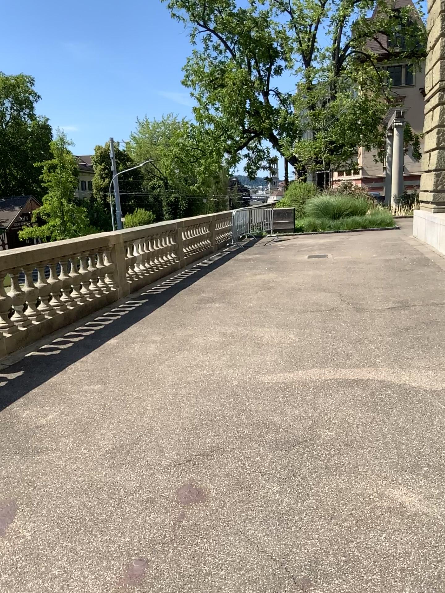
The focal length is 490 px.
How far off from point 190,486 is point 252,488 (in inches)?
13.3

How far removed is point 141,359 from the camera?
4922 millimetres

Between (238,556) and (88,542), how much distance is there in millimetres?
709

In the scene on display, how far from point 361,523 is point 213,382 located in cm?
205

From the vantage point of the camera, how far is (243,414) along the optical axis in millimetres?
3443

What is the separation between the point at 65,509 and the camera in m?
2.52

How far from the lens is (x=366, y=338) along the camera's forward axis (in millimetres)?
4668

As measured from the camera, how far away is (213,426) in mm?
3311

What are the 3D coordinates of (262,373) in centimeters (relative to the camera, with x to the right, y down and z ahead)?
(34, 70, 417)

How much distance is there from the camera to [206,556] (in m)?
2.07

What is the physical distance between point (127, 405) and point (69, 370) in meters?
1.26

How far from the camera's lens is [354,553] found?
6.67 ft

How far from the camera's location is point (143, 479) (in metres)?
2.73

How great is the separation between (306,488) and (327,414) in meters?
0.86

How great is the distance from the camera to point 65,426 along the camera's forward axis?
11.5 feet

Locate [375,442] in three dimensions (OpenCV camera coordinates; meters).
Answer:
(0.90, 0.89, 2.89)

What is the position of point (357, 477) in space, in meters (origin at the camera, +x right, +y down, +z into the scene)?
(0.71, 0.98, 2.57)
